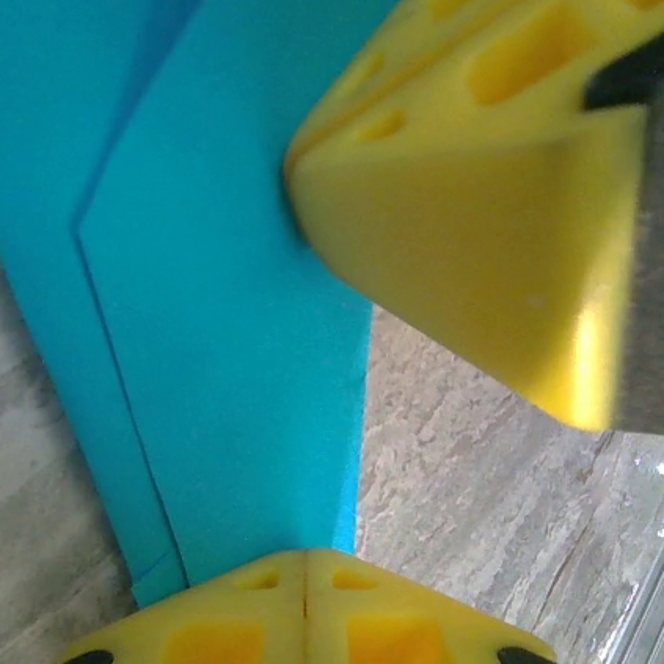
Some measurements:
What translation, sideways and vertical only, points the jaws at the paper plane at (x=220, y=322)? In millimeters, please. left 9 mm / up 44 mm
